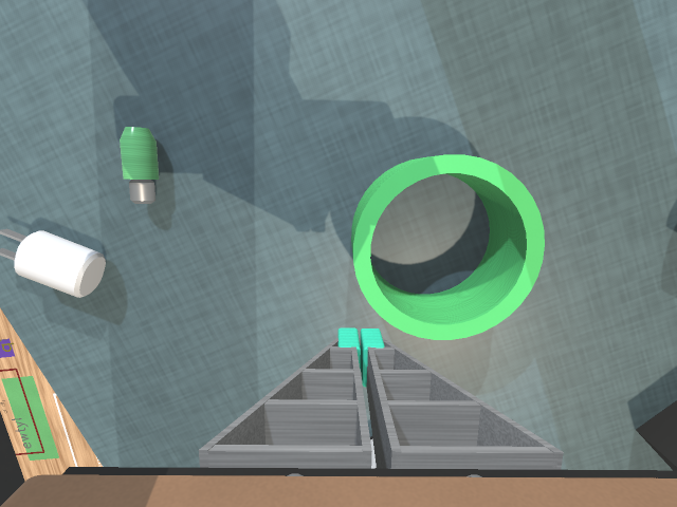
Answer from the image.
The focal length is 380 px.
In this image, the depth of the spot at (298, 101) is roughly 0.22 m.
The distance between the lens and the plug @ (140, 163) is 0.21 m.
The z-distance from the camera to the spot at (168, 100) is 0.22 m.
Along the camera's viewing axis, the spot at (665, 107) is 0.21 m out.
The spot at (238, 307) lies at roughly 0.24 m from the camera.
